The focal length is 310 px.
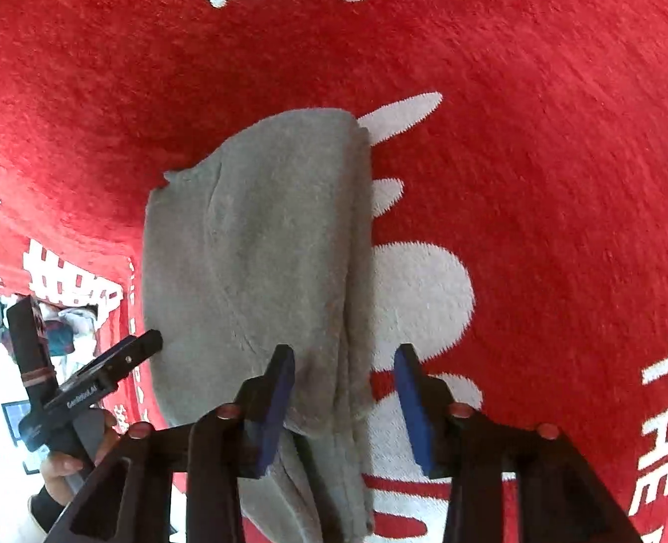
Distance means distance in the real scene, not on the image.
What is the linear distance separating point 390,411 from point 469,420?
0.079 m

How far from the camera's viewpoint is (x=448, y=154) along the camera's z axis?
139 mm

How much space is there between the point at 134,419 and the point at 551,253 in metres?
0.755

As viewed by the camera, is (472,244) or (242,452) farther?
(472,244)

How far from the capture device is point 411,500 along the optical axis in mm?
130

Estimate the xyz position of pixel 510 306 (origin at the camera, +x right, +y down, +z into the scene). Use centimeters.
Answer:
(7.7, 1.5, 11.7)

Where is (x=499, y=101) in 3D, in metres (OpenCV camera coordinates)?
(0.086, -0.090, 0.125)

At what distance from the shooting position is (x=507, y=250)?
0.120 metres

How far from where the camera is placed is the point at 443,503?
0.119 m

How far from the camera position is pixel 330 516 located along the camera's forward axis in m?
0.137

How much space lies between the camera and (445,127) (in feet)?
0.461

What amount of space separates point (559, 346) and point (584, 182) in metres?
0.077

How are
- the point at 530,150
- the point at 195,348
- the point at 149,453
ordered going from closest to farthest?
the point at 149,453 < the point at 530,150 < the point at 195,348

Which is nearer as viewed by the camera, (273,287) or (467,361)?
(467,361)

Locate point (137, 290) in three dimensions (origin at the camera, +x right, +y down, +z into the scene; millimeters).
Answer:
(-334, 32, 439)

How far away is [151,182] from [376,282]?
0.263 m

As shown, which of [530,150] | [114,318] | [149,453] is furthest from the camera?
[114,318]

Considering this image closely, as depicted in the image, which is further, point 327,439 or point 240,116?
point 240,116

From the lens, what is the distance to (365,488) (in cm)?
14.8

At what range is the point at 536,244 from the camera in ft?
0.371

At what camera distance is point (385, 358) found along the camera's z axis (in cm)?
14.9

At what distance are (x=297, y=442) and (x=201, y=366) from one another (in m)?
0.078

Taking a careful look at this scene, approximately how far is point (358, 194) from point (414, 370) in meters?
0.094
